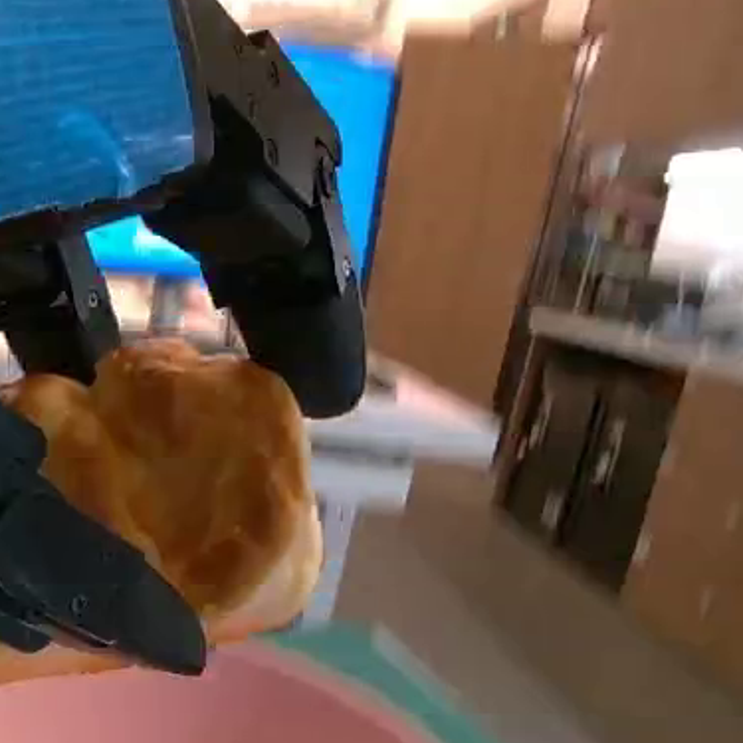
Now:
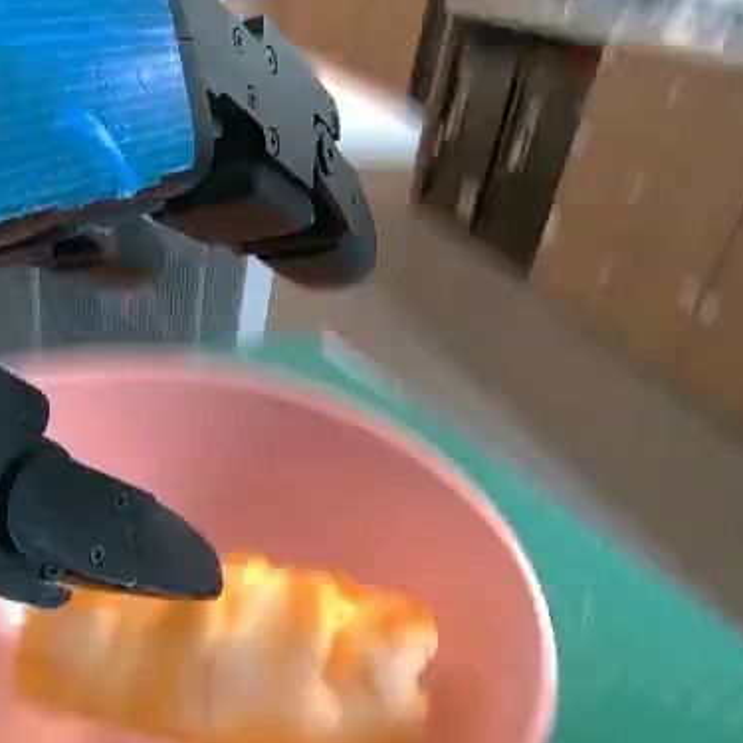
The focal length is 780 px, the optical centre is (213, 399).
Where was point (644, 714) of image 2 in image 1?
out of view
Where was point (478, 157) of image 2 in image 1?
[563, 470]
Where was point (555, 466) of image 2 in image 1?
out of view
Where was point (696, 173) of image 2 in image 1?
out of view
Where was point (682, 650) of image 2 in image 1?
out of view
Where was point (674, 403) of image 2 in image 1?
out of view
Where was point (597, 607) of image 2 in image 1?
out of view
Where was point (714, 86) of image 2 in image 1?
out of view
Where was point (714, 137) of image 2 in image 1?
out of view
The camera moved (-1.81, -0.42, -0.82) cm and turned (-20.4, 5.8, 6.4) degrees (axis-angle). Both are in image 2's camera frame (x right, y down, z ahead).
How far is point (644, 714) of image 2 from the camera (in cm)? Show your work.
Same point in image 1: out of view, so can't triangulate
Depth by eye ≈ 29.9 cm
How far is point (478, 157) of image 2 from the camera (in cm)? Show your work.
Same point in image 1: (563, 470)
Lens distortion: small
Without the rotation = (563, 470) rotated by (20.4, -5.8, -6.4) degrees = (473, 154)
Shift in x = 473 − 478 = -5 px, too small to triangulate
Depth by eye ≈ 286.0 cm
